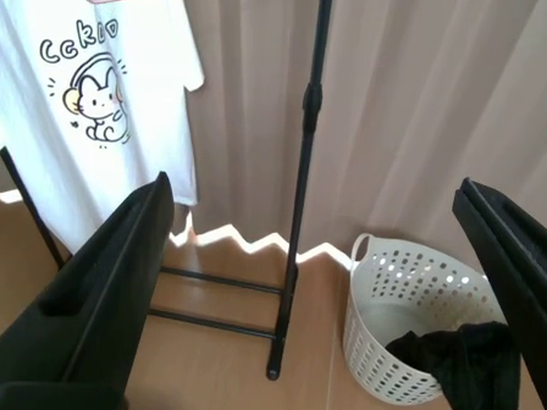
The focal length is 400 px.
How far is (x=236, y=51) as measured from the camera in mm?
957

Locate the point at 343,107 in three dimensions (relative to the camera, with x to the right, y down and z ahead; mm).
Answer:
(184, -252, 1015)

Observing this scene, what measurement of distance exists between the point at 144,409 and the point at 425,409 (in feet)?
2.653

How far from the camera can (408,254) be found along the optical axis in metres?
1.176

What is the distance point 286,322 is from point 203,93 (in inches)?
29.36

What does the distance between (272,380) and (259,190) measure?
591 millimetres

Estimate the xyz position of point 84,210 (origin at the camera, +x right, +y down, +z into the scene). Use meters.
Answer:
(-0.430, 0.012, 0.914)

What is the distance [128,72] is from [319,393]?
1000 millimetres

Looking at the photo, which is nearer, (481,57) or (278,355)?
(481,57)

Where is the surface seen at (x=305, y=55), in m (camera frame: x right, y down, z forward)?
(0.080, -0.361, 0.949)

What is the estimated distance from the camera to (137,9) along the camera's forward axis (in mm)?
781

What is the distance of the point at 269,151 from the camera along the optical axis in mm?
1203

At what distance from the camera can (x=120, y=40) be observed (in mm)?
805

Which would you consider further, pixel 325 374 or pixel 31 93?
pixel 325 374

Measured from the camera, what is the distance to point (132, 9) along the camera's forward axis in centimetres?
77.6

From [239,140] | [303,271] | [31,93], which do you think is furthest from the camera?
[303,271]

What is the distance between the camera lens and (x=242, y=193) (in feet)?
4.317

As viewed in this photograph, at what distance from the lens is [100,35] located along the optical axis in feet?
2.451

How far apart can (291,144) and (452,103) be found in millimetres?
453

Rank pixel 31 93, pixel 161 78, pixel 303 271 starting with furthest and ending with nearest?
pixel 303 271
pixel 161 78
pixel 31 93

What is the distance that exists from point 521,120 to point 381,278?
0.602 m

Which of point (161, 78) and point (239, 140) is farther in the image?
point (239, 140)

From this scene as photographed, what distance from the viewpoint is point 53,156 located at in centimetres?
77.8
